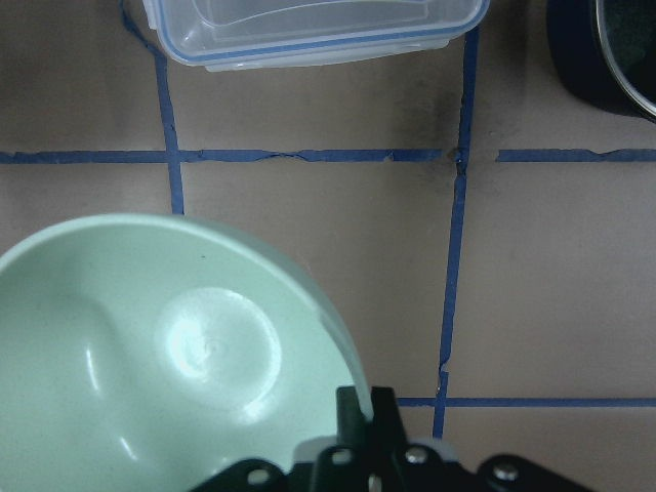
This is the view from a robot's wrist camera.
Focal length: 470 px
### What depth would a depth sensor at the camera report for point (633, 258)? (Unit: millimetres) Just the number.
409

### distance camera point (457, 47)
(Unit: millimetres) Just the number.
358

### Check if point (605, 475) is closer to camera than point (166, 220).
No.

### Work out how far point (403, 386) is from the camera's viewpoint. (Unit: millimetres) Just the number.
456

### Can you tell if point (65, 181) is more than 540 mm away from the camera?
No.

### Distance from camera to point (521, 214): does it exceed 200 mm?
Yes.

